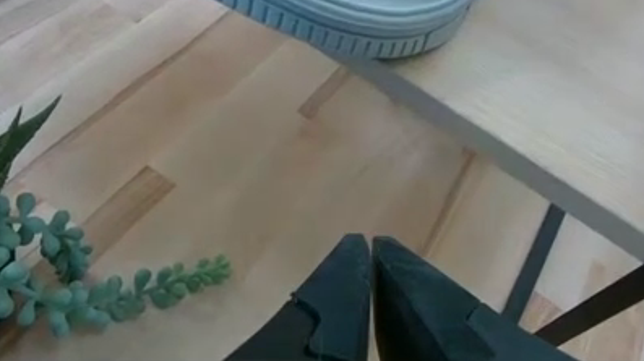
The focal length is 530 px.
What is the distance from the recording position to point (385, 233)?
0.311m

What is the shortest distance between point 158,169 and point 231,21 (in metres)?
0.137

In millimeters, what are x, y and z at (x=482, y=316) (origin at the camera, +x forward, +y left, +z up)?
(70, -21, -18)

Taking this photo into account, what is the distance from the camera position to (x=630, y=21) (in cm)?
22.0

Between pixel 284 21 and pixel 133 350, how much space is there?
0.564ft

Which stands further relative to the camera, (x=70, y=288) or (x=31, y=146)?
(x=31, y=146)

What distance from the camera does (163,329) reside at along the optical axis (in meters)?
0.256

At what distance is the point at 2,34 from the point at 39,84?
0.164ft

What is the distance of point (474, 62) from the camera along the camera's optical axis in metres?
0.184

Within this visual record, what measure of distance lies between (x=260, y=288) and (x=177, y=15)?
21.1 cm

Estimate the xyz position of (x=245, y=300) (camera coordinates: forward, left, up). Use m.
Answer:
(0.272, 0.039, -0.062)

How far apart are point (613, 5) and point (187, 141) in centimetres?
23.4

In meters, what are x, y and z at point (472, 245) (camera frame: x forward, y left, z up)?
(0.319, -0.091, -0.039)

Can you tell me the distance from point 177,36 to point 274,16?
0.215m

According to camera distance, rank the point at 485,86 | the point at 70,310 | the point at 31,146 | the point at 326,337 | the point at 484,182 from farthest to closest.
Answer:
1. the point at 484,182
2. the point at 31,146
3. the point at 70,310
4. the point at 485,86
5. the point at 326,337

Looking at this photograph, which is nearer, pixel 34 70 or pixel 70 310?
pixel 70 310

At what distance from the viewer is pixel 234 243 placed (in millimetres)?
288

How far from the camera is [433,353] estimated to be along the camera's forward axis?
0.213 ft

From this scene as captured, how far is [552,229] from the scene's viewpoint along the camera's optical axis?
0.340m

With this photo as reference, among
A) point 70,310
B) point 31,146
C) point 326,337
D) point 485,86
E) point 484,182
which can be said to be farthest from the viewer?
point 484,182

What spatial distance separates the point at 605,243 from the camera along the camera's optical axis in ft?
1.124

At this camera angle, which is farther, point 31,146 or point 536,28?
point 31,146

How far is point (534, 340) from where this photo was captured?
2.53 inches
